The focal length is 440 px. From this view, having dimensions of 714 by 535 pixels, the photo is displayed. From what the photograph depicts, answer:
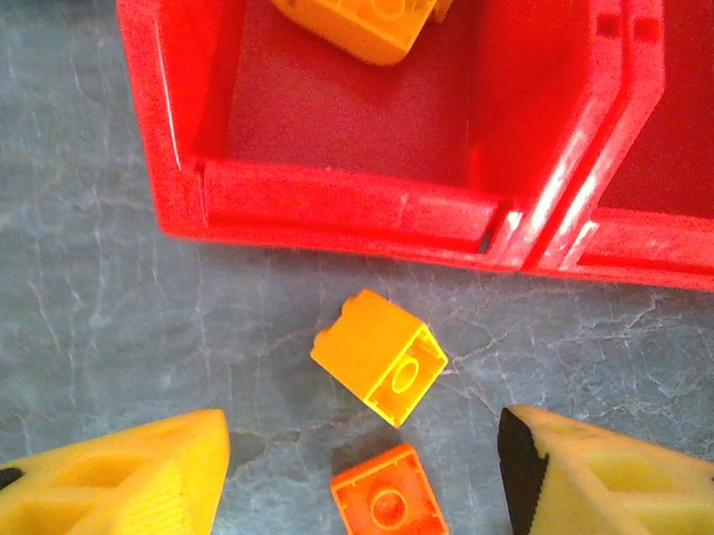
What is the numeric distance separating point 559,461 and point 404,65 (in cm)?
16.5

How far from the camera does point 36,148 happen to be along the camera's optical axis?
16.3 centimetres

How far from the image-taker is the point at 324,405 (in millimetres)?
164

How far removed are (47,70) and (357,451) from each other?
0.188 meters

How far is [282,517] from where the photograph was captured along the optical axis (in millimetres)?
156

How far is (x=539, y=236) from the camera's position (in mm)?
139

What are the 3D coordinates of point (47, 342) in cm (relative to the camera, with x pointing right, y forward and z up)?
(-10.8, 15.4, -2.6)

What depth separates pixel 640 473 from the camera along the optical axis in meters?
0.070

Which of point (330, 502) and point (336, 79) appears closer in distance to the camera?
point (330, 502)

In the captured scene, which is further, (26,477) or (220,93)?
(220,93)

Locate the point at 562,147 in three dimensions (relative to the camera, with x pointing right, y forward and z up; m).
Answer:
(0.057, 0.118, 0.033)

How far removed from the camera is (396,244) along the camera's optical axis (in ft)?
0.469

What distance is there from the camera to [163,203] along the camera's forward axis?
0.129 m

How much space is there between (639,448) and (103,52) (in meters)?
0.211

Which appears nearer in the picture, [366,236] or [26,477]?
[26,477]

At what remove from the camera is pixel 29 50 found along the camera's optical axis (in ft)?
0.551

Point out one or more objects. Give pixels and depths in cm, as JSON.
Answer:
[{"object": "red bins", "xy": [335, 205], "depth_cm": 13.5}]

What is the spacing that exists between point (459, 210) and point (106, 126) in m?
0.137
